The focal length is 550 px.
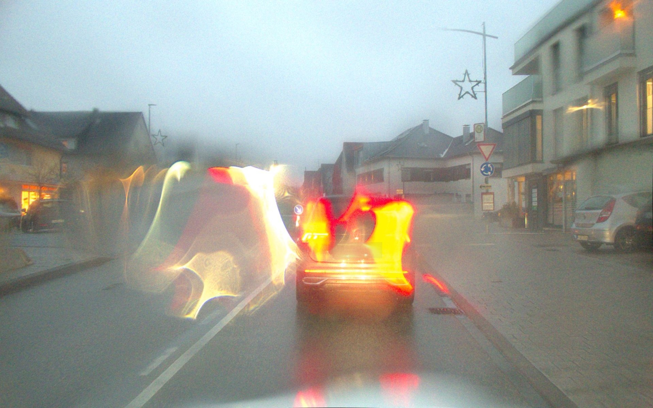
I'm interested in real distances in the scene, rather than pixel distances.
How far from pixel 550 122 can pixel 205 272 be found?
2222 centimetres

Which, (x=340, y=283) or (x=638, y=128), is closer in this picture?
(x=340, y=283)

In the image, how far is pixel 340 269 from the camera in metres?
7.60

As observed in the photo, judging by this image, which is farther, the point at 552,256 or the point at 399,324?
the point at 552,256

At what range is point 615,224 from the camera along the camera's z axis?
13.3 metres

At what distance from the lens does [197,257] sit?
14.8 m

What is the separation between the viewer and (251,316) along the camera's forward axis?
7544mm

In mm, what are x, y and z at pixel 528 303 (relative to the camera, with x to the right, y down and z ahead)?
(2920, 1452, 8147)

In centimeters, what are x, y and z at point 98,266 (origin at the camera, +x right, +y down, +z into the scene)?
(-529, 143, 1245)

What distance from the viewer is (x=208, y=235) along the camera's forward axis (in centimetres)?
2364

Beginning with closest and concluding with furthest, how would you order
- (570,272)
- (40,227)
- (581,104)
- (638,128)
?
(570,272) < (638,128) < (40,227) < (581,104)

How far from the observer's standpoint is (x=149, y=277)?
1083 cm

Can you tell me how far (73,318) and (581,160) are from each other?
1995 centimetres

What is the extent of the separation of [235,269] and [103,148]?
58.1m

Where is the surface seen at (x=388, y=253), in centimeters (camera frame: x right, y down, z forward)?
(80, 70, 767)

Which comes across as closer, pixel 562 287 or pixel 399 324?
pixel 399 324

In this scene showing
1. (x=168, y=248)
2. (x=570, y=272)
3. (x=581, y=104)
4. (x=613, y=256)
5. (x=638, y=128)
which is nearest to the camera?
(x=570, y=272)

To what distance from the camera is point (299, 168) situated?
84.6 feet

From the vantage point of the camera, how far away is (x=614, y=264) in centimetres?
1140

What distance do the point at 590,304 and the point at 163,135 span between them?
1485 inches

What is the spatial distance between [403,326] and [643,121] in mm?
17539

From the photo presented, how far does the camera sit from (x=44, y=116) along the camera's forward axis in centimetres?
2792

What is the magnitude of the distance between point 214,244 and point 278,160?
25.4 feet
